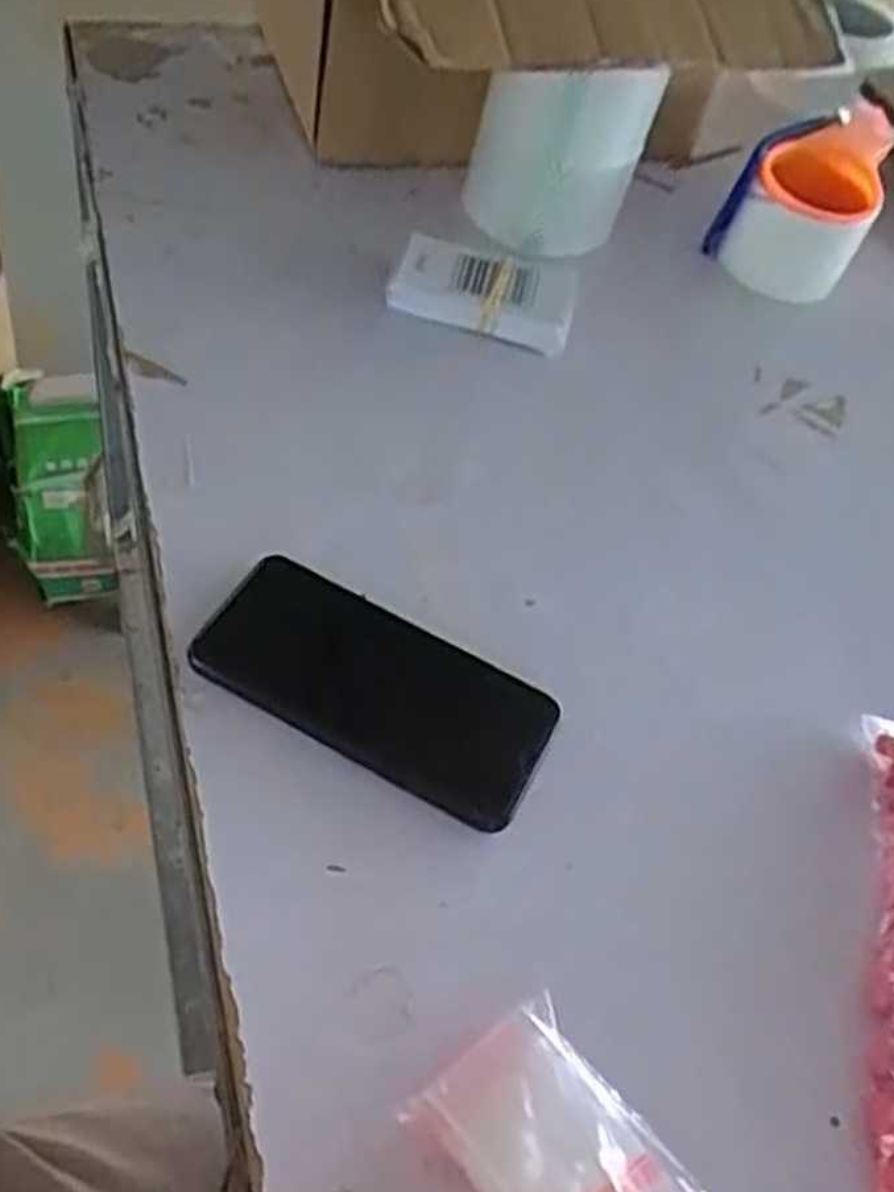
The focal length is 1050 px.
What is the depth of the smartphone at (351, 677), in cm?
47.2
